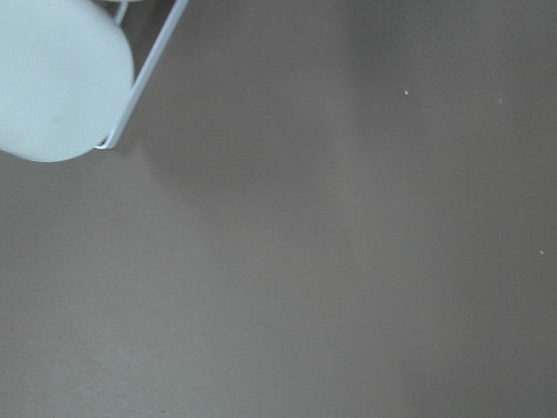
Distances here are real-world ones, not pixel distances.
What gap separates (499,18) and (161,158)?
23.3cm

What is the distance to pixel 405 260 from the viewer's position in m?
0.30

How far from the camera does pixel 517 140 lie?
0.948ft

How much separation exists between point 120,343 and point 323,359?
0.467 feet

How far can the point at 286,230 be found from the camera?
0.30 metres

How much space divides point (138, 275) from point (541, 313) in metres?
0.28

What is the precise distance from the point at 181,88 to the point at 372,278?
17.8cm

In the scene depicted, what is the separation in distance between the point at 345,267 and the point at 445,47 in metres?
0.15

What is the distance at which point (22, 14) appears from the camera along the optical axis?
0.18 meters

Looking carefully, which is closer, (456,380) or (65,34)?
(65,34)

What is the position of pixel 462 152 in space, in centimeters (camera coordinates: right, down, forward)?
(12.0, -3.7, 29.1)

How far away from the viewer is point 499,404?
31.4 centimetres

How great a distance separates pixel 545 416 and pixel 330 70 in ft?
0.92

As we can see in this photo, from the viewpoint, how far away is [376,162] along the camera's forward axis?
0.962 ft

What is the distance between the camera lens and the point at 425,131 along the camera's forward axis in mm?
290

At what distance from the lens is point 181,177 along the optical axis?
0.30m

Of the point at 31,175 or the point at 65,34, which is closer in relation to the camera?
the point at 65,34

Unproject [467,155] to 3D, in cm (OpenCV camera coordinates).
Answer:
(12.3, -3.5, 29.1)

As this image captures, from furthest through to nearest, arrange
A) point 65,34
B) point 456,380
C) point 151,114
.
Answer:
point 456,380
point 151,114
point 65,34

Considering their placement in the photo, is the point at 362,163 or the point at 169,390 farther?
the point at 169,390

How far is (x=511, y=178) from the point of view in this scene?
0.959 ft

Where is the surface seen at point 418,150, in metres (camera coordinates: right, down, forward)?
(0.091, -0.038, 0.292)

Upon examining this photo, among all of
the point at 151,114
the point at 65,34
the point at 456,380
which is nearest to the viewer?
the point at 65,34
